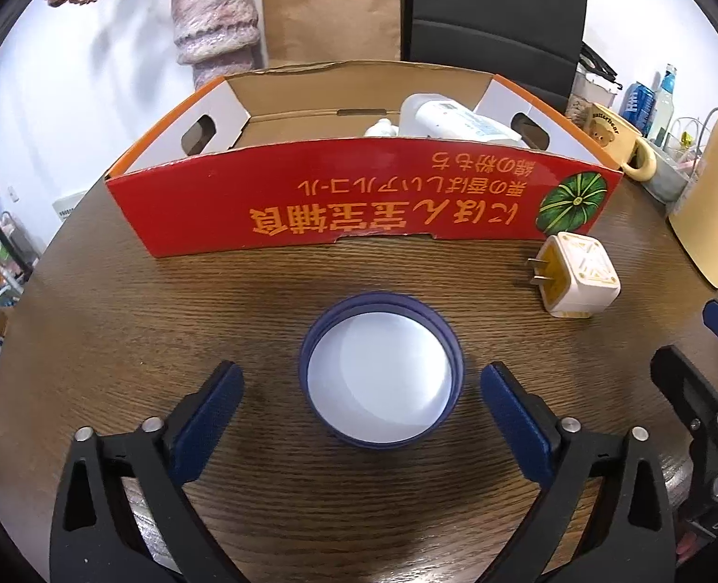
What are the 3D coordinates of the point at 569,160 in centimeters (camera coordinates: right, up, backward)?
(11.6, 7.1, -11.5)

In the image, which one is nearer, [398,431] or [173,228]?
[398,431]

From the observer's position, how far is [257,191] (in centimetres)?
13.0

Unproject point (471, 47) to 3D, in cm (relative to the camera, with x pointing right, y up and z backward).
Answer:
(14.5, 31.3, -25.1)

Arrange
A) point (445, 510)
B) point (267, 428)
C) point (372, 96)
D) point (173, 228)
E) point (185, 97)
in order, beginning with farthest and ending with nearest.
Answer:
point (185, 97), point (372, 96), point (173, 228), point (267, 428), point (445, 510)

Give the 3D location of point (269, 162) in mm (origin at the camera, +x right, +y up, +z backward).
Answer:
(-40, 57, -116)

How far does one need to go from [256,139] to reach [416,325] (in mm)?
253

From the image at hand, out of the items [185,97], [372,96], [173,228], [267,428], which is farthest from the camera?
[185,97]

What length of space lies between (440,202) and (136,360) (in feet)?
0.624

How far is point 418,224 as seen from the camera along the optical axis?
6.23 inches

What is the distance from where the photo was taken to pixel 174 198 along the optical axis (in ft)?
0.410

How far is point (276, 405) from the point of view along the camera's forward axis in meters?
0.116

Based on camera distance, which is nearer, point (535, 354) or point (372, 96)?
point (535, 354)

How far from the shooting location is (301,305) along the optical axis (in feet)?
0.477

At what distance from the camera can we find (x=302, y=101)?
278 mm

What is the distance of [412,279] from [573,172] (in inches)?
4.63

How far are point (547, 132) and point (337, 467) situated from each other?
286 millimetres

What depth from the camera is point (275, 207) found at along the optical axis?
139 millimetres

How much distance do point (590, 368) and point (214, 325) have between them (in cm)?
20.7

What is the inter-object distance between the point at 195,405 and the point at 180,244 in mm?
120

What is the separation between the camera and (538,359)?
126 mm

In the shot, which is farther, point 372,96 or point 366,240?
point 372,96

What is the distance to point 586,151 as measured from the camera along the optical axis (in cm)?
14.7
